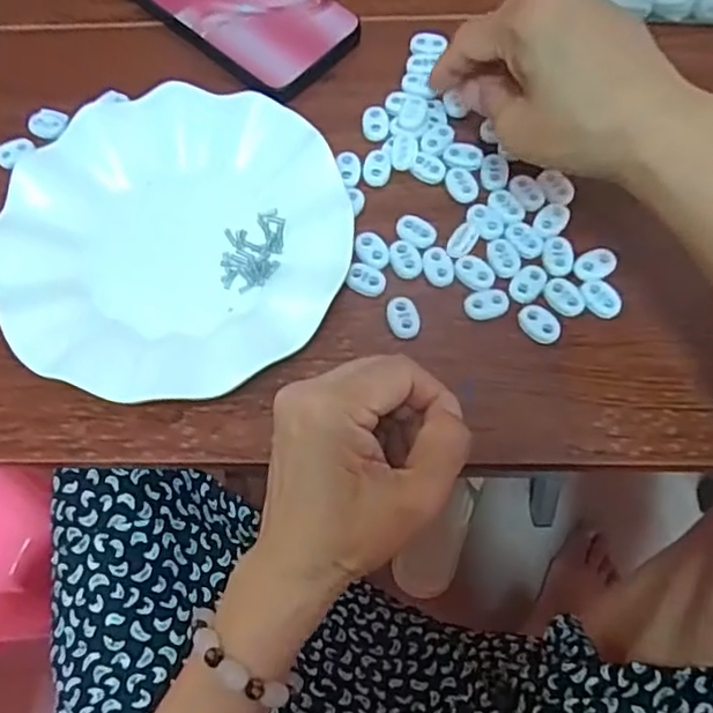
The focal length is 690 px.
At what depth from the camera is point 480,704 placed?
47.4cm

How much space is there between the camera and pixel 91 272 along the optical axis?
1.233 ft

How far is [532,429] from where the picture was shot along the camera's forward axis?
1.150 ft

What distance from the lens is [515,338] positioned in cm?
36.3

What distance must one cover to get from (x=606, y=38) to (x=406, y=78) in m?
0.145

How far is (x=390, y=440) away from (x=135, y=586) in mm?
206

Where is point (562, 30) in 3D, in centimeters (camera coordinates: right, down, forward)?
(8.9, -14.1, 31.2)

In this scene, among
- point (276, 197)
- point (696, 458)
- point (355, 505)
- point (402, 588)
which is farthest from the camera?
point (402, 588)

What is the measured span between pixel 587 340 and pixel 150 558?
0.960 feet

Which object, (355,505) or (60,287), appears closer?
(355,505)

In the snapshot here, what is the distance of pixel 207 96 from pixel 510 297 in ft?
0.681

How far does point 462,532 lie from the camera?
0.812m

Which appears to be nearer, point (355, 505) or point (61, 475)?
point (355, 505)

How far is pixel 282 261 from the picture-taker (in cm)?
37.5

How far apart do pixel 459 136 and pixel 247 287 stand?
0.517 ft

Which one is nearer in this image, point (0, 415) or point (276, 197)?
point (0, 415)

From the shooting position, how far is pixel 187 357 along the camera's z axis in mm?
349

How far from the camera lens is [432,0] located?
456 mm

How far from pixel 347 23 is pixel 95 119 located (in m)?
0.163

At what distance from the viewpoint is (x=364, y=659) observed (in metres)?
0.518

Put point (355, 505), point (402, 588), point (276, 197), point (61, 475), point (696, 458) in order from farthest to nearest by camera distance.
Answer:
point (402, 588)
point (61, 475)
point (276, 197)
point (696, 458)
point (355, 505)

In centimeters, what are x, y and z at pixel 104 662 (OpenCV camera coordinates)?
(-15.0, 18.2, 39.8)

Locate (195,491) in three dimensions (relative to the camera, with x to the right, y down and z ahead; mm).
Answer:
(-115, 97, 486)
